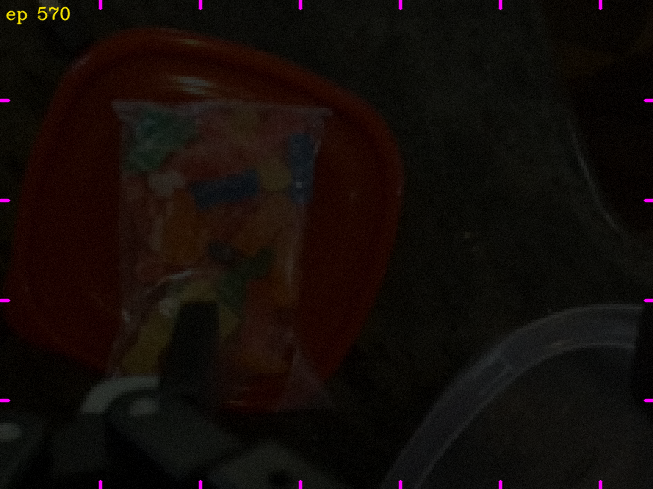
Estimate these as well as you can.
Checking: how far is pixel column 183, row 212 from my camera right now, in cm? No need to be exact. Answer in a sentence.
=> Pixel column 183, row 212 is at a depth of 30 centimeters.
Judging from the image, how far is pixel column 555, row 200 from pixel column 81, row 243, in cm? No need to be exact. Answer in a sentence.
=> The distance separating pixel column 555, row 200 and pixel column 81, row 243 is roughly 21 centimeters.
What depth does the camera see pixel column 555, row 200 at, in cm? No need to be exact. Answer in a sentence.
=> The estimated depth of pixel column 555, row 200 from the camera is 34 centimeters.
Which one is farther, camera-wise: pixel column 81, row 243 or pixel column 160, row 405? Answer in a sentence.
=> Depth comparison of pixel column 81, row 243 and pixel column 160, row 405: the farther is pixel column 81, row 243.
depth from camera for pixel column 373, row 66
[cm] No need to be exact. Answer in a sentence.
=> The camera is separated from pixel column 373, row 66 by 33 centimeters.
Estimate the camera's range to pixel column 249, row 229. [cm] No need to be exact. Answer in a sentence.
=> Relative to the camera, pixel column 249, row 229 sits at a depth of 31 centimeters.
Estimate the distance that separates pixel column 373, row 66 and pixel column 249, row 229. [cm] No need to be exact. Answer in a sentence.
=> A straight line from pixel column 373, row 66 to pixel column 249, row 229 would be 9 centimeters long.
